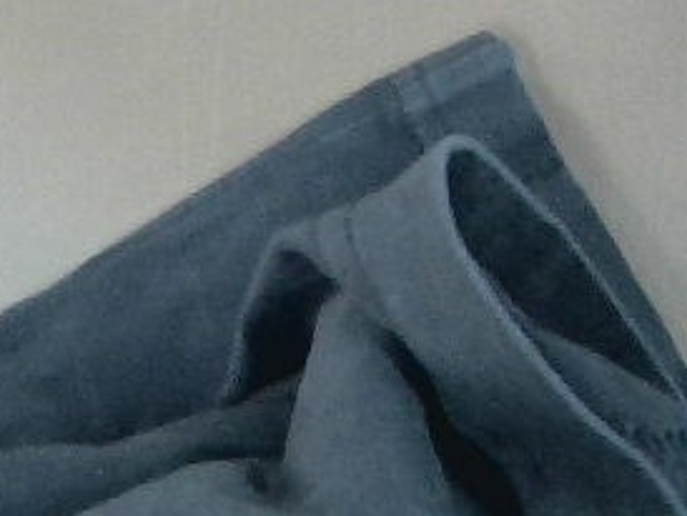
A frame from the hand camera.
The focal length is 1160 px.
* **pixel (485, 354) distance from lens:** 0.18 meters
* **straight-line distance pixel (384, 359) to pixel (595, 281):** 0.06 meters
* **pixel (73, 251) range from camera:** 0.25 meters
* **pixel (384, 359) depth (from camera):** 0.19 meters
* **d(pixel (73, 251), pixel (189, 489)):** 0.10 meters
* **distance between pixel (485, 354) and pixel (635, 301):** 0.07 meters
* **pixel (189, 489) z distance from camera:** 0.17 meters
